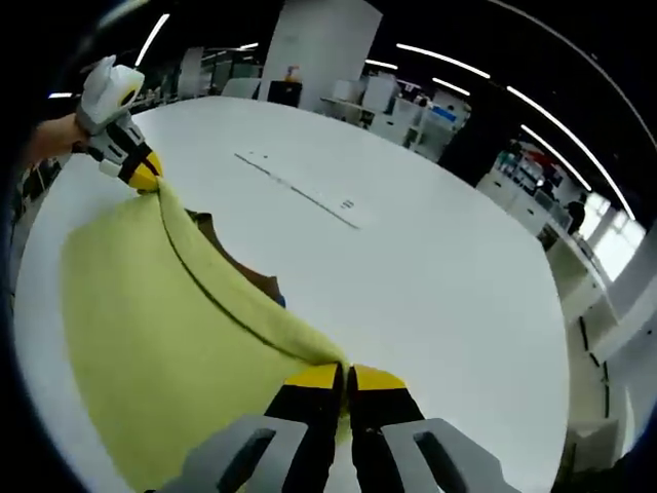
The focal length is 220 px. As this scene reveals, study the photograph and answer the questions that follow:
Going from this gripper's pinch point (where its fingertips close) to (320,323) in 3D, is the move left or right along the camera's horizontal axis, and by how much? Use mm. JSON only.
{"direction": "left", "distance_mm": 26}

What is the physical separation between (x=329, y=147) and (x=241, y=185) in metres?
0.286

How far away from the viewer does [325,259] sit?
21.7 cm

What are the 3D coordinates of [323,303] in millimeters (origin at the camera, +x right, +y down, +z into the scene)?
(-13, 34, 181)

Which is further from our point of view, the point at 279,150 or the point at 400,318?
the point at 279,150

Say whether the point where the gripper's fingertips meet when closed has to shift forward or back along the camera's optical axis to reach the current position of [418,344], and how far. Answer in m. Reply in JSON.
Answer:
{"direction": "forward", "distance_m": 0.046}

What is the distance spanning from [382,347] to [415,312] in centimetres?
5.4

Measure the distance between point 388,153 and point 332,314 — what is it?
1.831 feet

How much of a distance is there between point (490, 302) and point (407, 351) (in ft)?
0.532

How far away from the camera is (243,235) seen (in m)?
0.210

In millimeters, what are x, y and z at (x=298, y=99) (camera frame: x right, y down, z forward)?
(-494, -1945, 2021)

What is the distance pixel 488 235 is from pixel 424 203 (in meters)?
0.163

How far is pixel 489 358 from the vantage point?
6.95 inches

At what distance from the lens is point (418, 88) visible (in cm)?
326.2

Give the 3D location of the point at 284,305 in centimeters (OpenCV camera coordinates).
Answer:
(-4.3, 3.3, 16.5)

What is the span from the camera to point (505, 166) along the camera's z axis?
3.700m

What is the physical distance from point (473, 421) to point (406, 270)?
17.7cm

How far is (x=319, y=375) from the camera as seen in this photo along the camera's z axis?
9.2 centimetres

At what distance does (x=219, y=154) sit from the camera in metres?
0.336

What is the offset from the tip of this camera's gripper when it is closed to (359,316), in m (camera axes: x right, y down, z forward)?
(0.006, -0.010, 0.053)

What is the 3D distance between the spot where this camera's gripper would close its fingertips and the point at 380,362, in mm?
41

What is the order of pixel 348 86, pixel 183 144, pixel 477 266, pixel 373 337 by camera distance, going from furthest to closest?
pixel 348 86 > pixel 183 144 > pixel 477 266 > pixel 373 337

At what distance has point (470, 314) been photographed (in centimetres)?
21.4

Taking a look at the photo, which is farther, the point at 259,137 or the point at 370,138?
the point at 370,138

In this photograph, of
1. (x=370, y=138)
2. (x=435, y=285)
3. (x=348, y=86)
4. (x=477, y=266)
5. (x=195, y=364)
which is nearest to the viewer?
(x=195, y=364)

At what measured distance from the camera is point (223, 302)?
139mm

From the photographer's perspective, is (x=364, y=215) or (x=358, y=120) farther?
(x=358, y=120)
